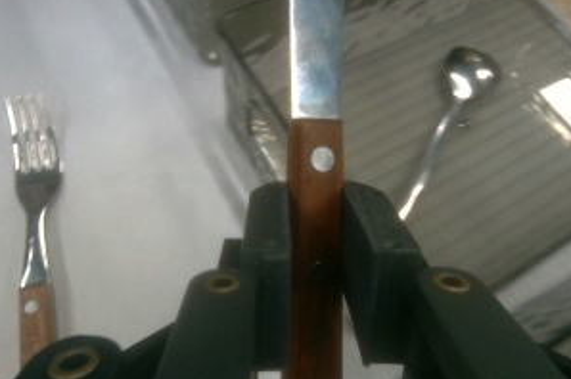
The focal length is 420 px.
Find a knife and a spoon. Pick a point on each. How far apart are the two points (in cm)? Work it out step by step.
Knife: at (313, 374), depth ≈ 8.6 cm
Spoon: at (470, 67), depth ≈ 27.7 cm
Offset in the image plane ≈ 17.0 cm
Depth offset = 27.7 − 8.6 = 19.1 cm
Total distance = √(offset in the image plane² + depth offset²) = √(17.0² + 19.1²) = 25.6 cm
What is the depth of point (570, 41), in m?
0.297
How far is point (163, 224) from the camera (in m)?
0.222
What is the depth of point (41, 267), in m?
0.206
